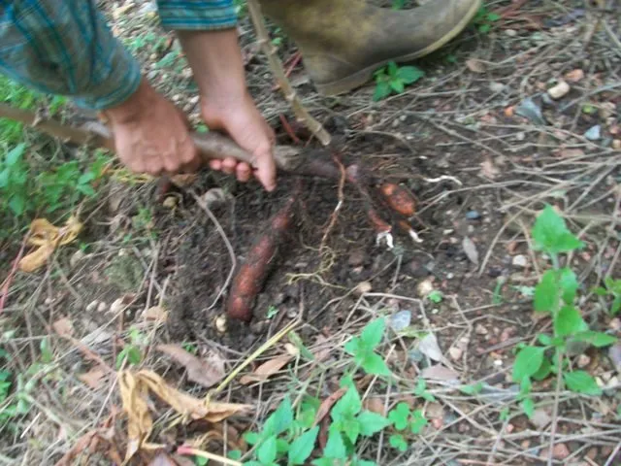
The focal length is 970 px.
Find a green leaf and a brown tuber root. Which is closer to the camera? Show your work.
Green leaf: pixel (553, 233), depth ≈ 112.5 cm
Brown tuber root: pixel (258, 265), depth ≈ 133.3 cm
Depths: 112.5 < 133.3
Closer to the camera: green leaf
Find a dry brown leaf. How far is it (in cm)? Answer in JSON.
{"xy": [169, 396], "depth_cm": 124.2}
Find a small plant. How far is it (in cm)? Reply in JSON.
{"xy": [561, 315], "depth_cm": 112.7}
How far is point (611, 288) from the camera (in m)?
1.194
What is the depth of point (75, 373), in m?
1.363
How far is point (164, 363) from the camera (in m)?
1.312
